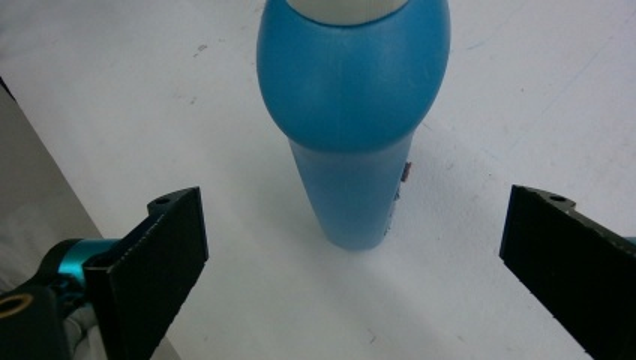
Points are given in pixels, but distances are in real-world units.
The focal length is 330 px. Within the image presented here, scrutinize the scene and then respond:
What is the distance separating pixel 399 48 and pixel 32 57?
0.41m

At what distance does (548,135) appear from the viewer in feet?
0.77

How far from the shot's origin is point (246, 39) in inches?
11.91

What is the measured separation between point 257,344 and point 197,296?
53 mm

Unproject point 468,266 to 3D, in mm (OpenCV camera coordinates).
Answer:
(98, 56, 210)

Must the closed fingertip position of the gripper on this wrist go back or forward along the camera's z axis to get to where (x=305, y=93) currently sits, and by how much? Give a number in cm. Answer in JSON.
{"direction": "back", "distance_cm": 3.4}

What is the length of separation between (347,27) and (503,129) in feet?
0.71

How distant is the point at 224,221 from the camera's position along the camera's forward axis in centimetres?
24.1

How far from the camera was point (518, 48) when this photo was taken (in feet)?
0.87

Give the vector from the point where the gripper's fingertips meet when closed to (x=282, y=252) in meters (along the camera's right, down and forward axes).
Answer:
(-0.033, 0.044, 0.115)

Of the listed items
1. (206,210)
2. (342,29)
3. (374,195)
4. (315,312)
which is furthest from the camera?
(206,210)

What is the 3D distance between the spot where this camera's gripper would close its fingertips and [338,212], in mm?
29

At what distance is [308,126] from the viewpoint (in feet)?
0.27

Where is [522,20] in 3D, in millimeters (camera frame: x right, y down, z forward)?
(174, -135, 274)

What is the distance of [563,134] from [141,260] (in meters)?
0.28

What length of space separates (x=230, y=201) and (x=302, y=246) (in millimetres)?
65

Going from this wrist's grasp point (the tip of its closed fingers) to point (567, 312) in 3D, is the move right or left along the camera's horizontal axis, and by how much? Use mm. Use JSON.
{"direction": "right", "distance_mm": 48}

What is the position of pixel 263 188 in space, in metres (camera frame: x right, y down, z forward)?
(-0.041, 0.007, 0.246)

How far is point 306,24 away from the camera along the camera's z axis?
7.3 centimetres

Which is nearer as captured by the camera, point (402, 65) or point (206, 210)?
point (402, 65)

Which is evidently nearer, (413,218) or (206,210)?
(413,218)

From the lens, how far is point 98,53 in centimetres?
32.1

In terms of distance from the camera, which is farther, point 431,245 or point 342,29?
point 431,245

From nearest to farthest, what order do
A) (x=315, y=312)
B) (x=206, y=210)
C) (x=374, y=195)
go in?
1. (x=374, y=195)
2. (x=315, y=312)
3. (x=206, y=210)

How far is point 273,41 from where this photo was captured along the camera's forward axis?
0.08 meters

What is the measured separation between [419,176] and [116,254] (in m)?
0.21

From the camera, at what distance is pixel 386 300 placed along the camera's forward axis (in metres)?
0.21
